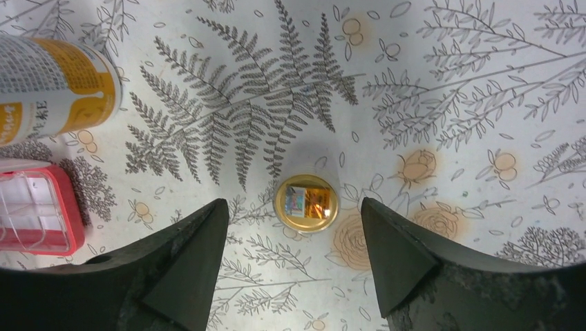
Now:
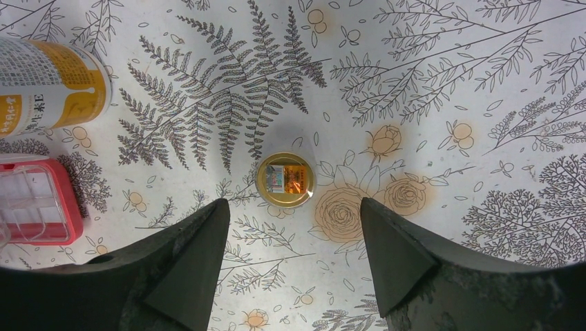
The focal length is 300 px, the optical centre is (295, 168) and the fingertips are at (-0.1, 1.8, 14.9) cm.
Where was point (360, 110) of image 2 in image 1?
[393, 132]
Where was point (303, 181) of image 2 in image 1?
[325, 206]
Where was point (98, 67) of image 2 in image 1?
[108, 68]
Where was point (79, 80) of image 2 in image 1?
[87, 84]
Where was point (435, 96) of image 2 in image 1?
[478, 121]
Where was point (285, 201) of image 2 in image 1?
[303, 225]
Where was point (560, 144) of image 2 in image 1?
out of view
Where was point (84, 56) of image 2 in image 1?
[93, 56]
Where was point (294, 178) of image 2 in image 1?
[316, 202]
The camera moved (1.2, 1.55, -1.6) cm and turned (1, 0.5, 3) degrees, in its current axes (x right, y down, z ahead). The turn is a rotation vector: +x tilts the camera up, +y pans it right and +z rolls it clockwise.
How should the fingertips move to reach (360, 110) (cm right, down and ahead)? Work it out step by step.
Match in image 1: (393, 132)
Lens distortion: small
Without the rotation = (393, 132) rotated by (-1, -0.5, -3) degrees = (388, 132)
Parallax in x = 388 - 360 = 28 px
Pixels from centre = 388 - 295 = 93 px
Depth = (focal length * move right - pixels from centre * move ahead) / parallax = (300 * 1.2 - 93 * (-1.6)) / 28 = (360 - (-148.8)) / 28 = 508.8 / 28 = 18.2 cm
Right of the camera = (x - centre x) * depth / focal length = (360 - 295) * 18.2 / 300 = 3.9 cm
Down from the camera = (y - centre y) * depth / focal length = (110 - 168) * 18.2 / 300 = -3.5 cm
Offset = (right, down, depth) - fingertips = (3.9, -3.5, 18.2) - (-0.1, 1.8, 14.9) = (4.0, -5.3, 3.3) cm
Between the fingers? no
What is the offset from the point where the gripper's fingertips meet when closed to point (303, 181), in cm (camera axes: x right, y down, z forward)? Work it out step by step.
Match in image 1: (325, 206)
Lens distortion: small
Without the rotation = (325, 206) rotated by (-1, -0.5, -3) degrees = (325, 210)
Parallax in y = 210 - 181 = 29 px
Pixels from centre = 210 - 168 = 42 px
Depth = (focal length * move down - pixels from centre * move ahead) / parallax = (300 * 1.55 - 42 * (-1.6)) / 29 = (465 - (-67.2)) / 29 = 532.2 / 29 = 18.4 cm
Right of the camera = (x - centre x) * depth / focal length = (303 - 295) * 18.4 / 300 = 0.5 cm
Down from the camera = (y - centre y) * depth / focal length = (181 - 168) * 18.4 / 300 = 0.8 cm
Offset = (right, down, depth) - fingertips = (0.5, 0.8, 18.4) - (-0.1, 1.8, 14.9) = (0.6, -1.0, 3.5) cm
Between the fingers? no
